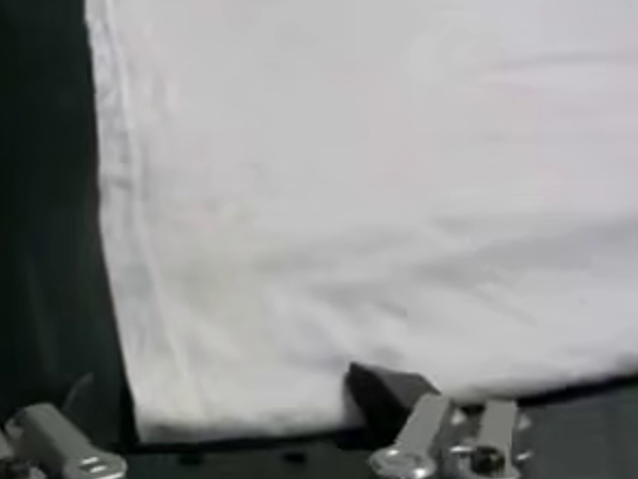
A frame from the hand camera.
### Pixel (606, 436): more than 500 millimeters from the lens or not?
No

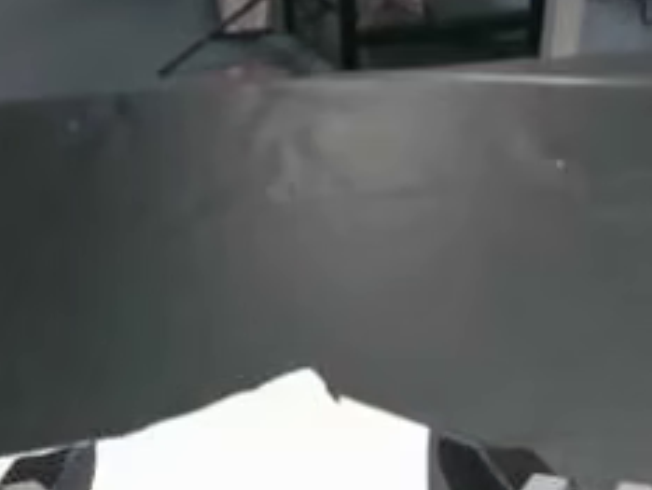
### Pixel (538, 9): more than 3000 millimeters from the lens or not?
No

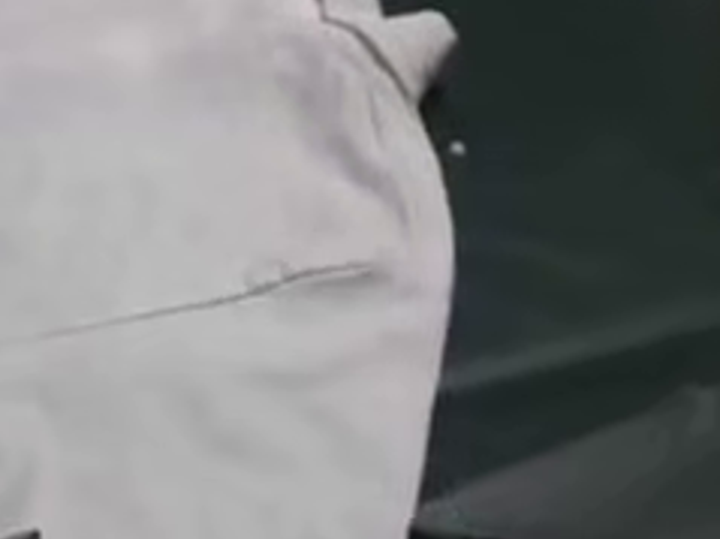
### Pixel (543, 227): more than 200 millimeters from the lens or not?
Yes

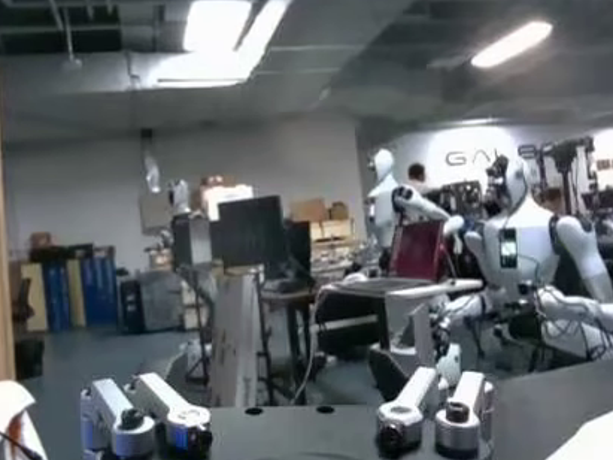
### Pixel (270, 97): more than 5000 millimeters from the lens or not?
Yes

